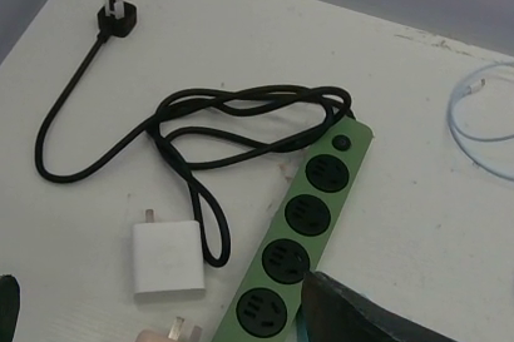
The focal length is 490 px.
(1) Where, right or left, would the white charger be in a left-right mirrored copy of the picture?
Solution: Right.
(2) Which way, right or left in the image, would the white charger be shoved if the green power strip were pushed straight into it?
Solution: Left.
